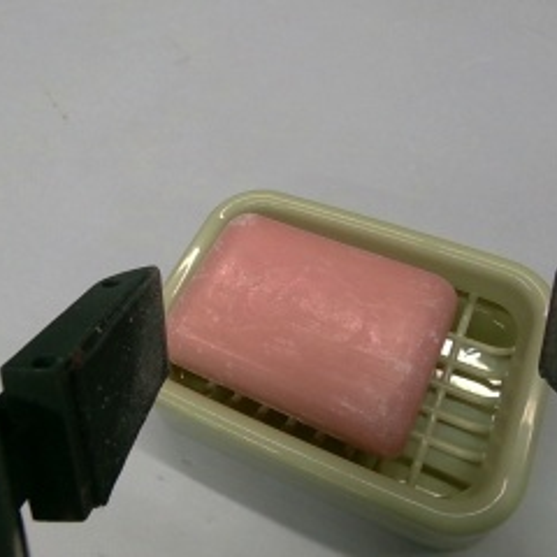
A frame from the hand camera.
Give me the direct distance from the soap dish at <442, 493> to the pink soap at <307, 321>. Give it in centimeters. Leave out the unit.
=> 6.0
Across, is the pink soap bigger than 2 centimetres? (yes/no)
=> yes
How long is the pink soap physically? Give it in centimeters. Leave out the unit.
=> 7.5
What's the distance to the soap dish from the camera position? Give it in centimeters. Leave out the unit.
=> 13.9
